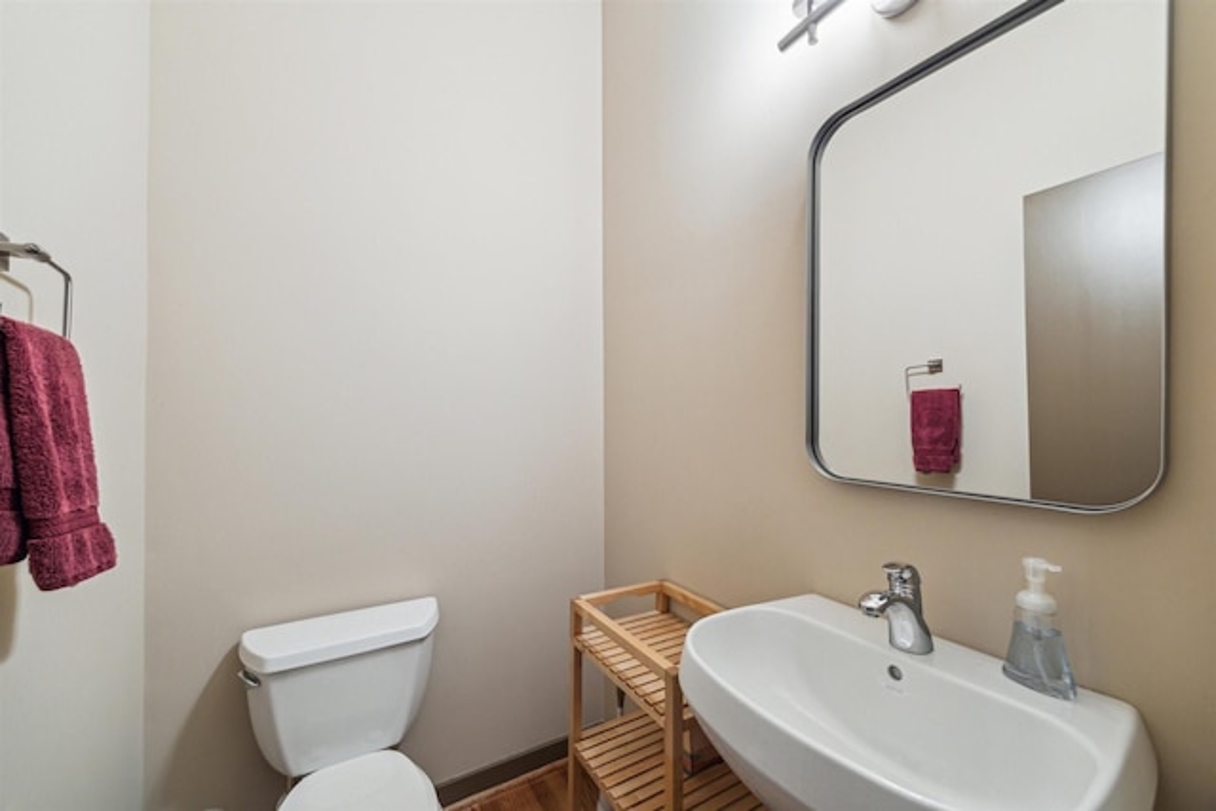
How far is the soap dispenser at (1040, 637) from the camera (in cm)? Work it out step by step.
Endpoints: (1026, 557), (1043, 694)
Real span ~ 18.3 cm
Apparent span = sqrt((1043 - 1026)**2 + (694 - 557)**2) = 138 px
Focal length ~ 480 px
Depth = focal length * real span / apparent span = 480 * 18.3 / 138 = 63.7 cm
